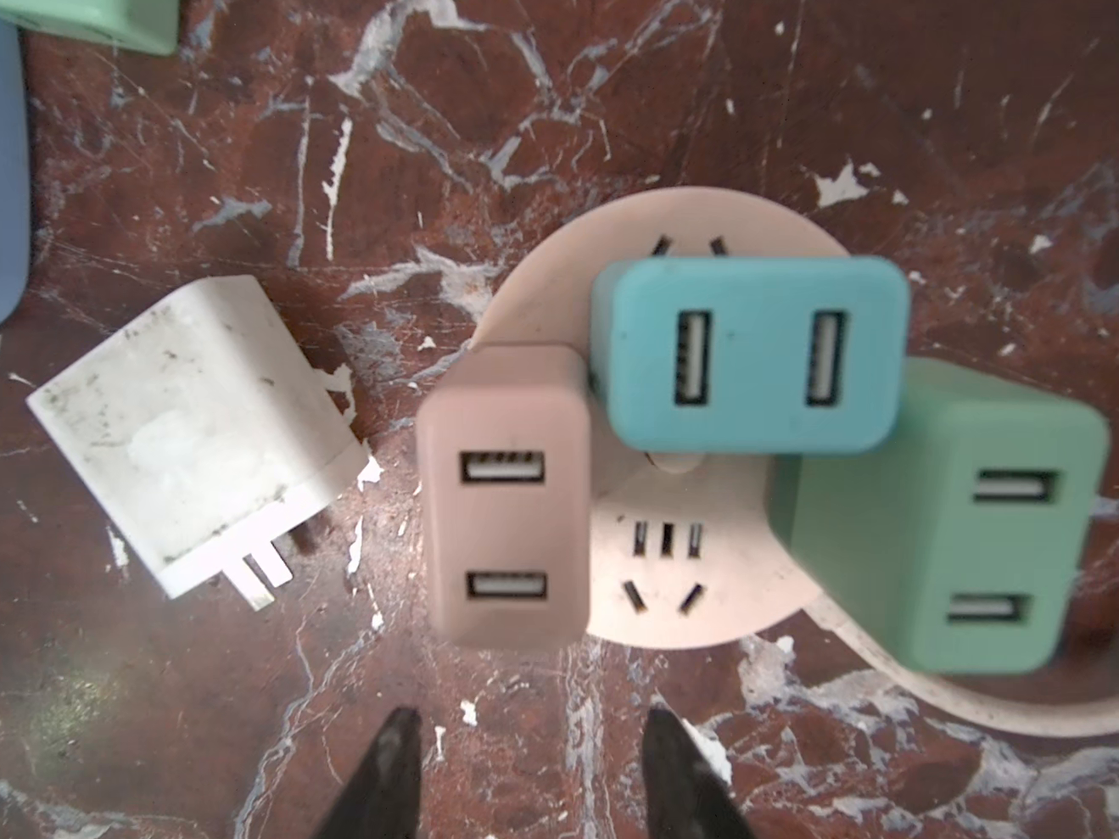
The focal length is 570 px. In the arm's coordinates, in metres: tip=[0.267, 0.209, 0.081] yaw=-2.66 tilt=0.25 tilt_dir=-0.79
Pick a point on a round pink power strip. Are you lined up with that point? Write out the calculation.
Round pink power strip: at (684, 591)
Where the gripper would land: (537, 531)
Error right in the image ≈ 0.036 m
Error up in the image ≈ -0.001 m
Image right, in the arm's axes = (cos(yaw), sin(yaw)) = (cos(-2.66), sin(-2.66)) = (-0.886, -0.463)
Image up, in the arm's axes = (-sin(yaw), cos(yaw)) = (0.463, -0.886)
Move = error right × image right + error up × image up = 0.036 × (-0.886, -0.463) + (-0.001) × (0.463, -0.886) = (-0.032, -0.016) m
Target = tip + move = (0.267, 0.209) + (-0.032, -0.016) = (0.235, 0.193) m
Distance to move = √((-0.032)² + (-0.016)²) = 0.036 m
Lined up (within 0.02 m)? 0.036 ≥ 0.02, so no
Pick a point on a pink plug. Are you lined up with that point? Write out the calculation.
Pink plug: at (506, 494)
Where the gripper would land: (537, 531)
Error right in the image ≈ -0.002 m
Error up in the image ≈ 0.039 m
Image right, in the arm's axes = (cos(yaw), sin(yaw)) = (cos(-2.66), sin(-2.66)) = (-0.886, -0.463)
Image up, in the arm's axes = (-sin(yaw), cos(yaw)) = (0.463, -0.886)
Move = error right × image right + error up × image up = -0.002 × (-0.886, -0.463) + 0.039 × (0.463, -0.886) = (0.020, -0.034) m
Target = tip + move = (0.267, 0.209) + (0.020, -0.034) = (0.287, 0.175) m
Distance to move = √(0.020² + (-0.034)²) = 0.039 m
Lined up (within 0.02 m)? 0.039 ≥ 0.02, so no
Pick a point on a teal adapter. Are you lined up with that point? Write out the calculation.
Teal adapter: at (754, 354)
Where the gripper would land: (537, 531)
Error right in the image ≈ 0.032 m
Error up in the image ≈ 0.060 m
Image right, in the arm's axes = (cos(yaw), sin(yaw)) = (cos(-2.66), sin(-2.66)) = (-0.886, -0.463)
Image up, in the arm's axes = (-sin(yaw), cos(yaw)) = (0.463, -0.886)
Move = error right × image right + error up × image up = 0.032 × (-0.886, -0.463) + 0.060 × (0.463, -0.886) = (-0.001, -0.068) m
Target = tip + move = (0.267, 0.209) + (-0.001, -0.068) = (0.266, 0.141) m
Distance to move = √((-0.001)² + (-0.068)²) = 0.068 m
Lined up (within 0.02 m)? 0.068 ≥ 0.02, so no
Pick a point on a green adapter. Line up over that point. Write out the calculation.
Green adapter: at (947, 521)
Where the gripper would land: (537, 531)
Error right in the image ≈ 0.062 m
Error up in the image ≈ 0.038 m
Image right, in the arm's axes = (cos(yaw), sin(yaw)) = (cos(-2.66), sin(-2.66)) = (-0.886, -0.463)
Image up, in the arm's axes = (-sin(yaw), cos(yaw)) = (0.463, -0.886)
Move = error right × image right + error up × image up = 0.062 × (-0.886, -0.463) + 0.038 × (0.463, -0.886) = (-0.037, -0.062) m
Target = tip + move = (0.267, 0.209) + (-0.037, -0.062) = (0.230, 0.147) m
Distance to move = √((-0.037)² + (-0.062)²) = 0.072 m
Already lined up (within 0.02 m)? 0.072 ≥ 0.02, so no
